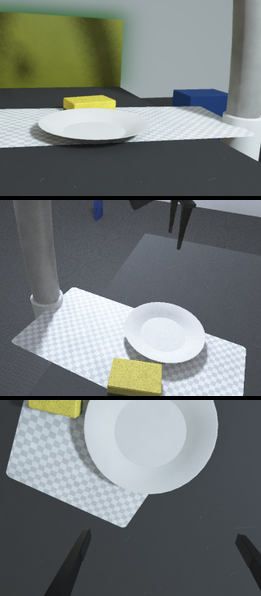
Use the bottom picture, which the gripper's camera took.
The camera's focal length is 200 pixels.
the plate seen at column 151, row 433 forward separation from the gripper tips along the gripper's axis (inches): 10
